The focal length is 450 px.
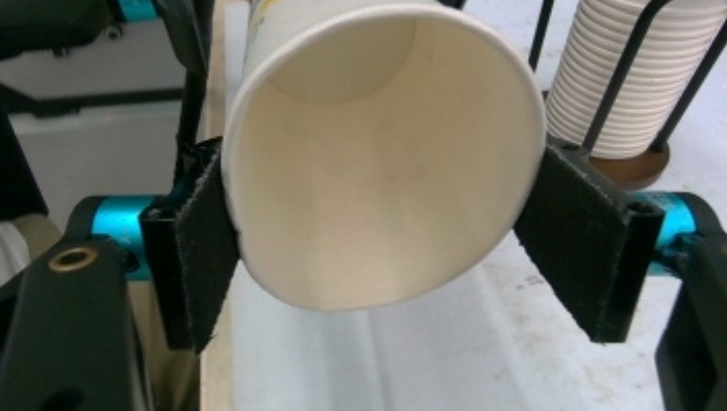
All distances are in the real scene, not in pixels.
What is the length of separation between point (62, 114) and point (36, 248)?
1228 millimetres

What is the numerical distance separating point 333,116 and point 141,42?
1.783 m

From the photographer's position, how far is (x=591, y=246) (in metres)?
0.083

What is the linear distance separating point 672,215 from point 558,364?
0.526 feet

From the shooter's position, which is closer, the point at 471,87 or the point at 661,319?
the point at 471,87

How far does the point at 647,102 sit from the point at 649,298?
114 millimetres

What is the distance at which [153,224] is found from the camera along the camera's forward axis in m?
0.069

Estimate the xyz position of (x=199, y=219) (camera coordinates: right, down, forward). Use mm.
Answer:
(-28, 2, 77)

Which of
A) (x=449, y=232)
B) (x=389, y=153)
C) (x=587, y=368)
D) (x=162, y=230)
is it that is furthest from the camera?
(x=587, y=368)

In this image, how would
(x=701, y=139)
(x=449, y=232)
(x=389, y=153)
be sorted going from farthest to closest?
(x=701, y=139) > (x=389, y=153) > (x=449, y=232)

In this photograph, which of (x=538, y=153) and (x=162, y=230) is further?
(x=538, y=153)

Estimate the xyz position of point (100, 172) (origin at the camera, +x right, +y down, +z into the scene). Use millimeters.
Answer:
(-712, -89, 1176)

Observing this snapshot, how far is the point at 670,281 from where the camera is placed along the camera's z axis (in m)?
0.250

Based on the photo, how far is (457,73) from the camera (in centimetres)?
10.5

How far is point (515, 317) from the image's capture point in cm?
23.4

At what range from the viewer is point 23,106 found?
4.162 feet

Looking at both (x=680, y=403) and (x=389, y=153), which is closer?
(x=680, y=403)

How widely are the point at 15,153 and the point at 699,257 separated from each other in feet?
1.785

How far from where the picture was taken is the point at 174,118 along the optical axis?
4.375 feet

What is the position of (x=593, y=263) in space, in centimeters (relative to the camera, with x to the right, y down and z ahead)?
(4.1, 1.0, 8.2)

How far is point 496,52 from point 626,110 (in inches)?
9.24

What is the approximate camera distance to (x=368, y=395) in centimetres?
20.6

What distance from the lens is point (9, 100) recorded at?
1.246 m
